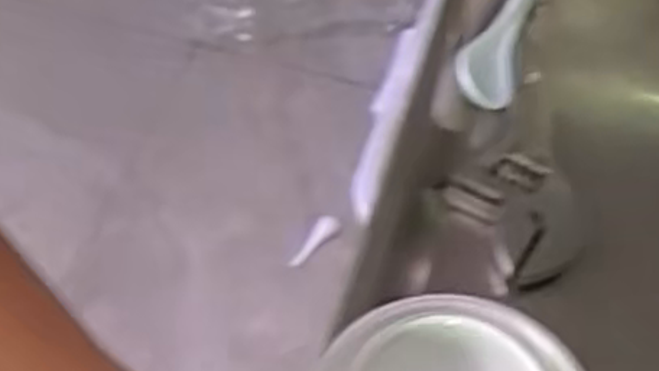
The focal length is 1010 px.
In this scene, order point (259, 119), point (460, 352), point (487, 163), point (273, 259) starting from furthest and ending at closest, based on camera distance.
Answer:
point (259, 119) > point (273, 259) > point (487, 163) > point (460, 352)

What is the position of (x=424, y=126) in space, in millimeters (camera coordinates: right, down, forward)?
(53, -33, 565)

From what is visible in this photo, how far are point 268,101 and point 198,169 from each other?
222mm

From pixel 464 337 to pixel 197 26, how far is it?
151.9cm

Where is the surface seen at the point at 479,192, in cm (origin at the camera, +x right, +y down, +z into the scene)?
(7.7, 0.4, 52.0)

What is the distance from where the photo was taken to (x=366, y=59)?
1.810m

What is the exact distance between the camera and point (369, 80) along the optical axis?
1792mm

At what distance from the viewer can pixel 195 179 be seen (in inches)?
63.81

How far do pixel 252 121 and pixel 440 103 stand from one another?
4.099ft

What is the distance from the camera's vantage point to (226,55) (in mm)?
1831

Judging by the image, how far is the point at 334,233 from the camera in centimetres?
156.1

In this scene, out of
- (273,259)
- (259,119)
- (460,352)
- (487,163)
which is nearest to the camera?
(460,352)

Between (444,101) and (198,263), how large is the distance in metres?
1.085

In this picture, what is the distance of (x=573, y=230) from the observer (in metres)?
0.499

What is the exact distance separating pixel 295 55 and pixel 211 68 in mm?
153

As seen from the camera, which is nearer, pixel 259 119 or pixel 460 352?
pixel 460 352

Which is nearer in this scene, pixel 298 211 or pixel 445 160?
pixel 445 160

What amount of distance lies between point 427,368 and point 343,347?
0.037 meters

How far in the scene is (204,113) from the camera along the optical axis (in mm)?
1812

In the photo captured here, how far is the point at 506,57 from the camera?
1.903 ft

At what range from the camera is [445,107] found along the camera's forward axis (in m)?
0.561

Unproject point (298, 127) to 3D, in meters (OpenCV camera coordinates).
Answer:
(-0.054, -0.101, 1.771)

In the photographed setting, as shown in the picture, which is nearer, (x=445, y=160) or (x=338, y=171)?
(x=445, y=160)
